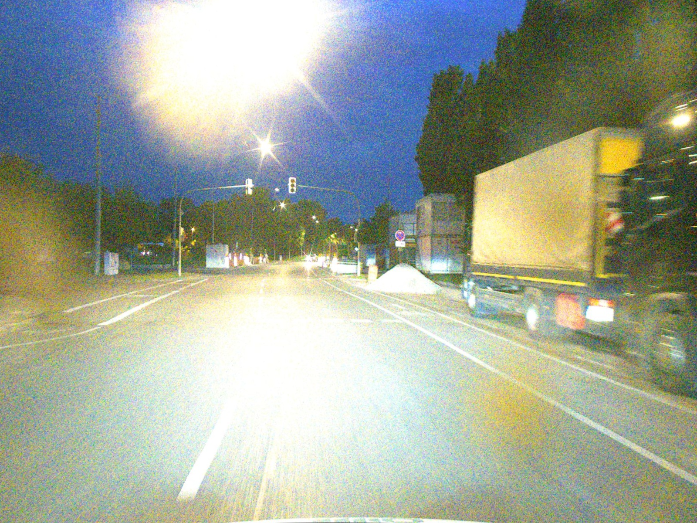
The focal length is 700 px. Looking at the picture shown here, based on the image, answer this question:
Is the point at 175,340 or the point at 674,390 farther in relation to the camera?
the point at 175,340

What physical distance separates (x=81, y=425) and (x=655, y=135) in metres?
7.89

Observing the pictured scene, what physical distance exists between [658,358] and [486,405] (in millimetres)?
3135

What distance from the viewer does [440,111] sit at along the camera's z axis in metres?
59.5

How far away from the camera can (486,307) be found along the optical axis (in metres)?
18.6

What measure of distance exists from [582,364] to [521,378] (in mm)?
2186

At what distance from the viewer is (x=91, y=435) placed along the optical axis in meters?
6.16

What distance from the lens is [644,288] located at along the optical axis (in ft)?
31.4

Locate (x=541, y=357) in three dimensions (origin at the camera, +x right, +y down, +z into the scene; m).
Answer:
(3.07, 1.46, 11.28)

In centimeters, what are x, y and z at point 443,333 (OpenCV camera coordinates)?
(195, 140, 1447)

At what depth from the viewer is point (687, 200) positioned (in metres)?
8.65

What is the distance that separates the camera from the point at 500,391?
8.17 meters

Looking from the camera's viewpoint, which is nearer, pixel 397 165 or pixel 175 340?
pixel 175 340

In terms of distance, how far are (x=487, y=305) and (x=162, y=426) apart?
524 inches

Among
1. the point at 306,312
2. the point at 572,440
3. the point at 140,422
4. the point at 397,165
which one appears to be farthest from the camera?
the point at 397,165

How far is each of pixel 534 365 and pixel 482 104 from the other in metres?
32.1

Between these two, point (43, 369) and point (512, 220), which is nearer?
point (43, 369)

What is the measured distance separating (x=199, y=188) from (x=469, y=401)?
42807 mm

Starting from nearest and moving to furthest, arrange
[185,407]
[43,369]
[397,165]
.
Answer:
[185,407] → [43,369] → [397,165]

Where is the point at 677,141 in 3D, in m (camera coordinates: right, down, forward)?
(4.16, -1.44, 9.00)

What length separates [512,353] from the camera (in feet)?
38.4

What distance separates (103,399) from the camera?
761cm

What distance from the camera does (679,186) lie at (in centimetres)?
886
